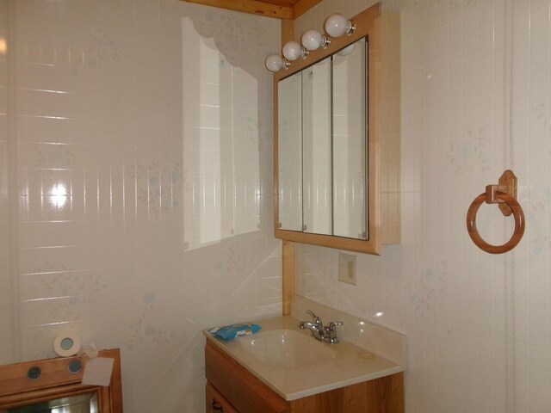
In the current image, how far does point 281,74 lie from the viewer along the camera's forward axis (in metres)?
2.00

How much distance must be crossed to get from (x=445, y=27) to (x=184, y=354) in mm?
1656

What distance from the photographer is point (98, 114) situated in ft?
5.86

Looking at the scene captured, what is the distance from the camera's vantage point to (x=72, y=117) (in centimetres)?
174

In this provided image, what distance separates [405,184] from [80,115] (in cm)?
129

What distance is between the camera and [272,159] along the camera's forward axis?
7.09ft

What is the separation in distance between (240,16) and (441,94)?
1119 mm

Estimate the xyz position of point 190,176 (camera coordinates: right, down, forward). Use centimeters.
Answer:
(-38, -13, 196)

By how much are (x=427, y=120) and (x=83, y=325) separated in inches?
60.0

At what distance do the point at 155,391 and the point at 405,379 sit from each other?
3.52ft

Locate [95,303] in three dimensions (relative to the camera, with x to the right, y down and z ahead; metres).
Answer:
(-0.74, 0.40, 1.79)

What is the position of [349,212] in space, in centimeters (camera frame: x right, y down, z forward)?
(27, 2, 160)

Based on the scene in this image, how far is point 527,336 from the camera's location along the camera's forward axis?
1121 mm

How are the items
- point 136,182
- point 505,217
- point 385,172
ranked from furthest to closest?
point 136,182, point 385,172, point 505,217

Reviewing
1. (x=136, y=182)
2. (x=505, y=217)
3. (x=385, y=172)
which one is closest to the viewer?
(x=505, y=217)

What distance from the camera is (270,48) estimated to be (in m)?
2.14

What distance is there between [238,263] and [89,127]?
2.90 feet

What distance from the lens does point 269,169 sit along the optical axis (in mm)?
2156

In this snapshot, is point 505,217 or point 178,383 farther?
point 178,383

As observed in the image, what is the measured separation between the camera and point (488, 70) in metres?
1.21

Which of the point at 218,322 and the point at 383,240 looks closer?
the point at 383,240

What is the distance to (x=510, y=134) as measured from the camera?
1.16 m

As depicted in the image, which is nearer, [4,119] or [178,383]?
[4,119]
